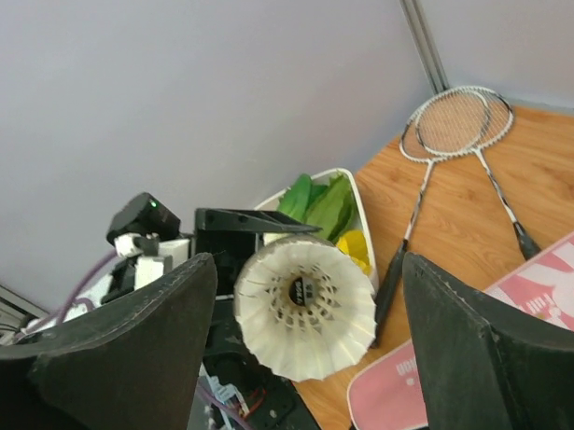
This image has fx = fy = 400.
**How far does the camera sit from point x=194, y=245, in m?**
Roughly 0.404 m from the viewpoint.

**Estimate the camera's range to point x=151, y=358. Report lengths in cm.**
Looks like 9.2 cm.

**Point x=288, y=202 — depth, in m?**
Roughly 0.840 m.

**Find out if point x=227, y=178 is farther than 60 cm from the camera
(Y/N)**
Y

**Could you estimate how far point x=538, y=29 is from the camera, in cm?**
About 68.2 cm from the camera.

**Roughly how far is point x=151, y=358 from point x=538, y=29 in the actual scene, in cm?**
About 84.3 cm apart.

